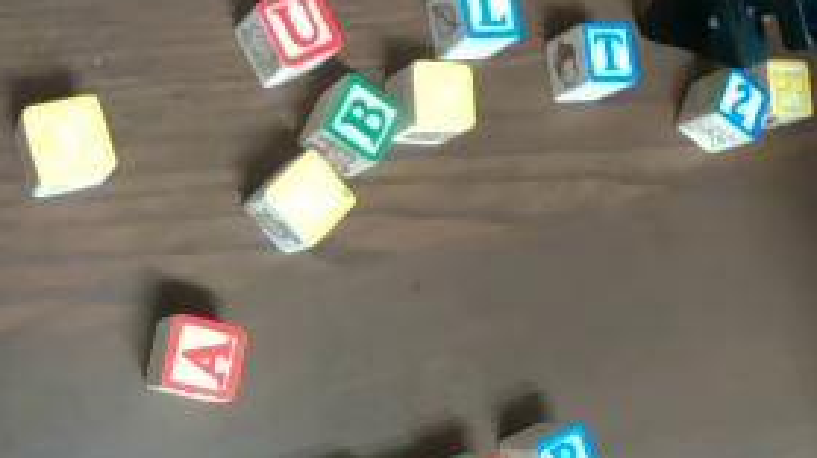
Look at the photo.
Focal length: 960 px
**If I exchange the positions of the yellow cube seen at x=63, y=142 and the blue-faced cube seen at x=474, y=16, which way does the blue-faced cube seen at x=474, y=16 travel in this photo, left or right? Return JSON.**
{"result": "left"}

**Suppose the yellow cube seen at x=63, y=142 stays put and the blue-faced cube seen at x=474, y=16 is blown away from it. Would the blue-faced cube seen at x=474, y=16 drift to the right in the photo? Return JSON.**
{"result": "yes"}

